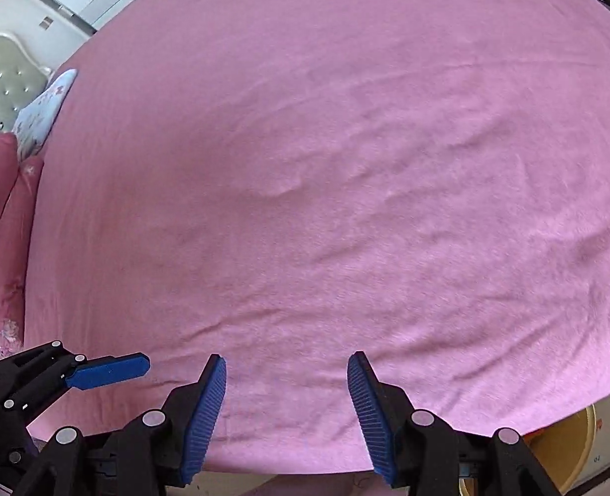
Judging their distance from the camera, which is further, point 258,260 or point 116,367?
point 258,260

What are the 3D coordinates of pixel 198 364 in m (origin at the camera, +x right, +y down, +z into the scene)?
(-0.113, 0.122, 0.293)

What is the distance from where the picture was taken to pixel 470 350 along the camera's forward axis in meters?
0.209

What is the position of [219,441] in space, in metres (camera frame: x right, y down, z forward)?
(-0.084, 0.191, 0.252)

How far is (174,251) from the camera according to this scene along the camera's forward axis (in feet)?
1.177

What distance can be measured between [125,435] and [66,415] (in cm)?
53.5

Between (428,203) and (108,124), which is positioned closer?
(428,203)

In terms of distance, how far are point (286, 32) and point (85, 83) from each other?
0.884 meters

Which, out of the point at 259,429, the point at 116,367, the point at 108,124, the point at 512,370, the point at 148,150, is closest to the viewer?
the point at 116,367

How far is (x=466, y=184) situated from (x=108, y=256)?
1.649 feet

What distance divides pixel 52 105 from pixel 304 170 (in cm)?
121.5

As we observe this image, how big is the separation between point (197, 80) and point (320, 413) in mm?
539

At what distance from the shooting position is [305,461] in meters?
0.224

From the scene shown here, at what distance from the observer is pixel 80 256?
46.0cm

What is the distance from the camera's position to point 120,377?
0.160 m

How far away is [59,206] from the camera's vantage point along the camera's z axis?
1.856ft

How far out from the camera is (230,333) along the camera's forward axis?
0.291 meters

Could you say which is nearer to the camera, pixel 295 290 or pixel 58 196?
pixel 295 290

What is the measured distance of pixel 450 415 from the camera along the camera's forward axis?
0.197 m

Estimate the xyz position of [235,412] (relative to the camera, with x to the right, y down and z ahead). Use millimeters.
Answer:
(-65, 156, 258)

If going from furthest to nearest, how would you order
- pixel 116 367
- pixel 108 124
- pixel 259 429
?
1. pixel 108 124
2. pixel 259 429
3. pixel 116 367

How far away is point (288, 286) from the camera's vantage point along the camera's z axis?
0.935 ft

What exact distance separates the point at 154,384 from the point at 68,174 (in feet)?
2.044
